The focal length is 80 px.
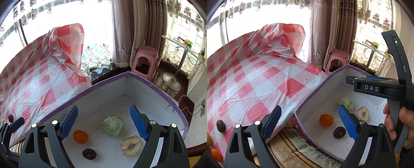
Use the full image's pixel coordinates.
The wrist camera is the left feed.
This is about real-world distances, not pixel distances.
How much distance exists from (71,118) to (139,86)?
19.9cm

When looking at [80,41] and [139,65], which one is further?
[139,65]

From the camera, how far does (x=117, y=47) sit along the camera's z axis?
0.905 meters

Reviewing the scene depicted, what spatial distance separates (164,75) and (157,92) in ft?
4.351

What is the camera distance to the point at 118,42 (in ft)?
2.784

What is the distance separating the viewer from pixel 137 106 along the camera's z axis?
26.2 centimetres

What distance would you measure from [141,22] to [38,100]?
126.6 centimetres

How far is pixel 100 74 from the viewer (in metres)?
1.146

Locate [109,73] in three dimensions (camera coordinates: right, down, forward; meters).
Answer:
(0.085, -0.172, 1.152)

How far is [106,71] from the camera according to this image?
116.3 centimetres

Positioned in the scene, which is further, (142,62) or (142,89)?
(142,62)

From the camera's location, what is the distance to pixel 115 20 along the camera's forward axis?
0.642m

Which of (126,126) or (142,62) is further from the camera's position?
(142,62)

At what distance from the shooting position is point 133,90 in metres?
0.245

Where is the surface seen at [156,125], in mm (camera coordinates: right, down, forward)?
(54, 41, 61)

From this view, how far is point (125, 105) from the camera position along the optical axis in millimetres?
272

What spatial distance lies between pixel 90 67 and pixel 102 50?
0.299m
